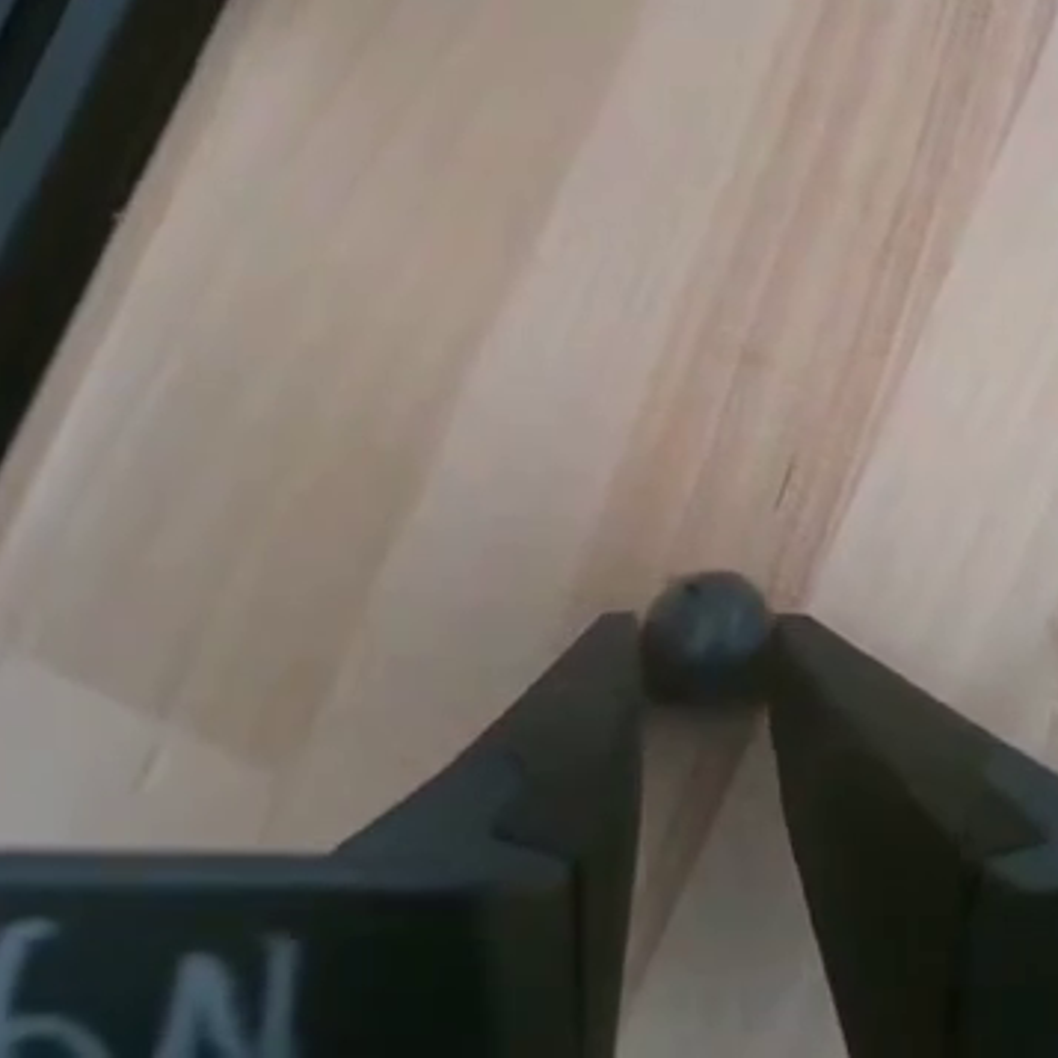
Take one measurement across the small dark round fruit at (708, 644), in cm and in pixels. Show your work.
Physical size ≈ 1.4 cm
Edges: (708, 573), (708, 706)
Size in the image = 706 - 573 = 133 px
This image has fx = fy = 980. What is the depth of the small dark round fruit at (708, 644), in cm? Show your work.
Depth = focal length * physical size / size in the image = 980 * 1.4 / 133 = 10.3 cm
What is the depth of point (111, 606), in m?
0.110
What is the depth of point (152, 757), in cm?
10.9
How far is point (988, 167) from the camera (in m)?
0.110
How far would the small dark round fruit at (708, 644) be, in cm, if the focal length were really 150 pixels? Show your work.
Depth = focal length * physical size / size in the image = 150 * 1.4 / 133 = 1.6 cm
